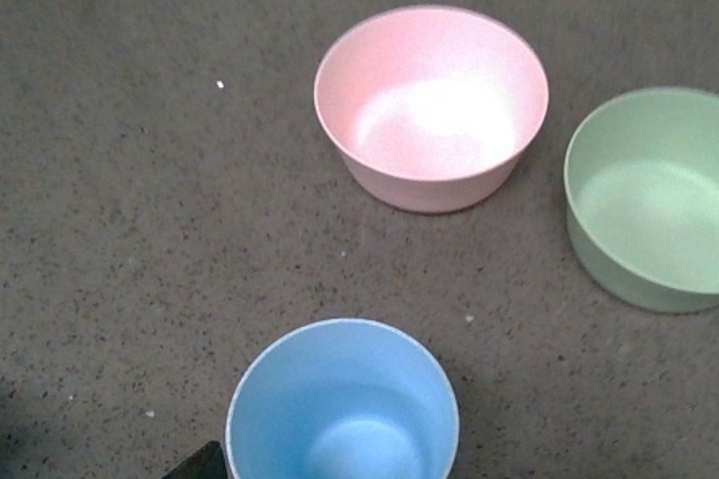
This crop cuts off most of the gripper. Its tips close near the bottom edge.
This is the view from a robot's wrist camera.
How far away along the pointing direction is the cup at [340, 429] from the gripper fingertips? Round it. Use a full sentence. In the gripper's forward direction, the gap from the tips to the cup at [340, 429] measures 6 inches.
From the tips of the fingers, how far forward along the approach axis is the green bowl at [693, 198]? Round it. Use a full sentence. Moving straight along its axis, the tool tip reaches the level of the green bowl at [693, 198] after 10 inches.
Left/right offset of the green bowl at [693, 198] with respect to the end effector? Round it. Use a full sentence. The left/right displacement of the green bowl at [693, 198] relative to the tool tip is 5 inches right.
How far to the left or right of where the gripper is pointing is the cup at [340, 429]? Round it. Use a full sentence. I need to move sideways to line up with the cup at [340, 429], and the move is 2 inches left.
How far does the pink bowl at [431, 96] lie from the point of view of this shot? Round it. Use a full sentence. The camera depth at the pink bowl at [431, 96] is 15 inches.
